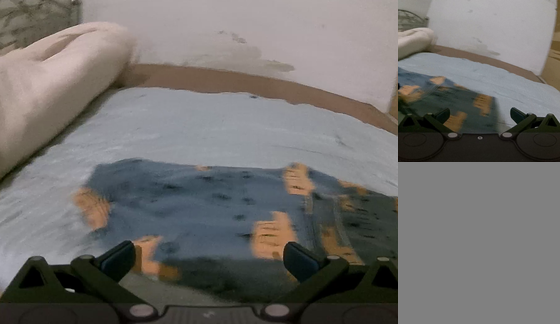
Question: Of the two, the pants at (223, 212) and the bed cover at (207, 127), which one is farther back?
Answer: The bed cover.

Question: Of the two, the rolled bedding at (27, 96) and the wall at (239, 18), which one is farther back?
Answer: The wall.

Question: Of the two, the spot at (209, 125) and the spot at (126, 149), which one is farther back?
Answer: The spot at (209, 125).

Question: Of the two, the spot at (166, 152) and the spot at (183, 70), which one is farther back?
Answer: The spot at (183, 70).

